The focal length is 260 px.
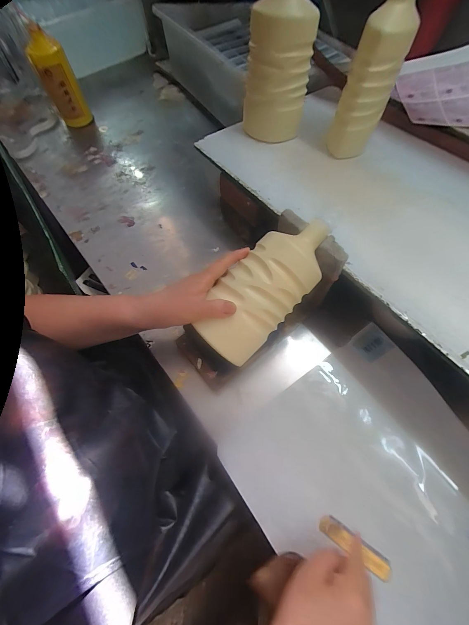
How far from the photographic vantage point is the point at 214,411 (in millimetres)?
410

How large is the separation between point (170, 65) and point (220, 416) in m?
0.882

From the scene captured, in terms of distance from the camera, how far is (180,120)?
699 mm

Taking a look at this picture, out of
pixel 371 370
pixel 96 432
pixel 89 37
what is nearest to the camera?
pixel 96 432

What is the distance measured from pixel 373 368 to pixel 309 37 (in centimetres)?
50.5

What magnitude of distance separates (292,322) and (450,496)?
1.056 ft

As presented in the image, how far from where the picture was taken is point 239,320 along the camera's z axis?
0.334 metres

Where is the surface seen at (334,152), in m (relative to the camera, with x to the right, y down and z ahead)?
(0.188, -0.300, 0.494)

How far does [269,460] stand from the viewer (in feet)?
1.240

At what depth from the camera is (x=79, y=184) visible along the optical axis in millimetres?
607

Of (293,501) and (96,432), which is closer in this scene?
(96,432)

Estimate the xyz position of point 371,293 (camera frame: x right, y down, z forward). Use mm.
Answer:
(189, -26, 362)

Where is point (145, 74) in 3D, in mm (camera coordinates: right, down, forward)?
(-247, -657, 726)

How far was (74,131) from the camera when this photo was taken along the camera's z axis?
0.681m

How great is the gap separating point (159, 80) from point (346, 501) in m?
1.072

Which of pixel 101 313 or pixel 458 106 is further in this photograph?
pixel 458 106

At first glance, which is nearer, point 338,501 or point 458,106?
point 338,501

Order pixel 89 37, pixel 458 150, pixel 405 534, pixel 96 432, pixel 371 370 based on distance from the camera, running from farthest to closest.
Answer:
1. pixel 89 37
2. pixel 458 150
3. pixel 371 370
4. pixel 405 534
5. pixel 96 432

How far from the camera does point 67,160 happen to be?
636mm

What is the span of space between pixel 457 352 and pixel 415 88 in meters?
0.586

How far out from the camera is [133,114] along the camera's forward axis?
70.4 cm

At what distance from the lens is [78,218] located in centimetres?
56.7

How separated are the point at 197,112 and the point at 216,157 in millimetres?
357
